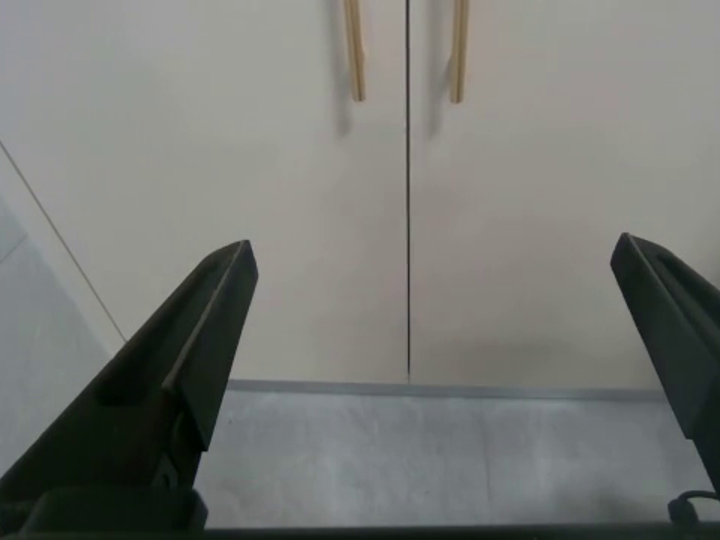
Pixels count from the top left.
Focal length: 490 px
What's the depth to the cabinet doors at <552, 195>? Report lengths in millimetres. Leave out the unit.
458
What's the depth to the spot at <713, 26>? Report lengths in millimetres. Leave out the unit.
345
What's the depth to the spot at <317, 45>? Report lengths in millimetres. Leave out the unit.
381
